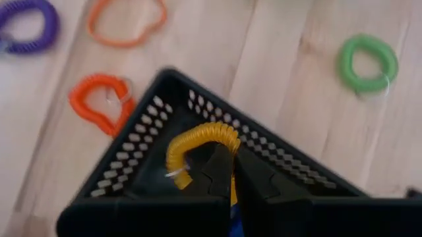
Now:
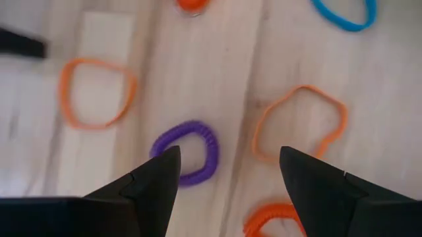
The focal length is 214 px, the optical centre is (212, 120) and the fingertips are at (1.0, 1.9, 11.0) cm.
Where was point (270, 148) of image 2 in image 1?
[104, 31]
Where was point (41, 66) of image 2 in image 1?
out of view
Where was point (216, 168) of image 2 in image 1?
[54, 42]
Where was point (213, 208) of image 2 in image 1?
[48, 79]
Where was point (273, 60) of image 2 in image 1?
out of view
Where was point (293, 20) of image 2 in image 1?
out of view
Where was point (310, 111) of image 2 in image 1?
[142, 6]
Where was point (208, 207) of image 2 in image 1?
[43, 78]
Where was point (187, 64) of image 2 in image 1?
out of view
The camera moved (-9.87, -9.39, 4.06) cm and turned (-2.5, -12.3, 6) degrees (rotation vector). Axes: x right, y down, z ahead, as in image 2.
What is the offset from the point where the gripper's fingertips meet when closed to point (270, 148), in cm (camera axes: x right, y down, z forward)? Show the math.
Match in image 1: (104, 31)
Lens distortion: small
Without the rotation = (104, 31) rotated by (2.5, 12.3, -6) degrees = (147, 37)
Shift in x = 147 - 270 = -123 px
Pixels from centre = 147 - 212 = -65 px
Depth = (focal length * move right - pixels from centre * move ahead) / shift = (214 * (-9.87) - (-65) * 4.06) / (-123) = (-2112.18 - (-263.9)) / (-123) = -1848.28 / (-123) = 15.0 cm
Right of the camera = (x - centre x) * depth / focal length = (270 - 212) * 15.0 / 214 = 4.1 cm
Down from the camera = (y - centre y) * depth / focal length = (148 - 120) * 15.0 / 214 = 2.0 cm
Offset = (right, down, depth) - fingertips = (4.1, 2.0, 15.0) - (1.0, 1.9, 11.0) = (3.1, 0.1, 4.0) cm
Between the fingers? no
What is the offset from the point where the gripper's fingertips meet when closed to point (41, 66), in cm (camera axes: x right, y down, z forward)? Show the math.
Match in image 1: out of view, so can't triangulate
Depth by eye ≈ 17.0 cm
Right of the camera ≈ -13.8 cm
Down from the camera ≈ -4.3 cm
Offset = (right, down, depth) - fingertips = (-13.8, -4.3, 17.0) - (1.0, 1.9, 11.0) = (-14.8, -6.2, 6.0) cm
Between the fingers? no
